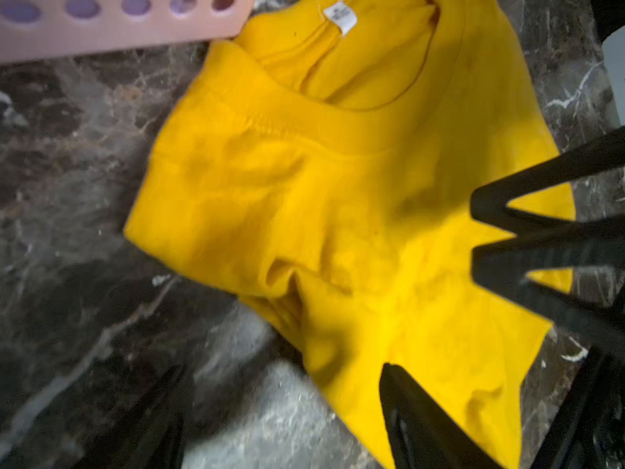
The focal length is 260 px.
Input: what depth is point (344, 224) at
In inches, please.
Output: About 4.7 inches
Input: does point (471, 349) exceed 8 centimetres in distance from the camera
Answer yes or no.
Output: Yes
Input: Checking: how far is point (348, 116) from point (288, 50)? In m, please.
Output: About 0.038 metres
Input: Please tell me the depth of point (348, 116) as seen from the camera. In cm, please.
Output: About 12.6 centimetres
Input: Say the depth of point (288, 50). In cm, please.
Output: About 11.6 centimetres
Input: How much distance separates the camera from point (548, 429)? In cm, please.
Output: About 24.3 centimetres
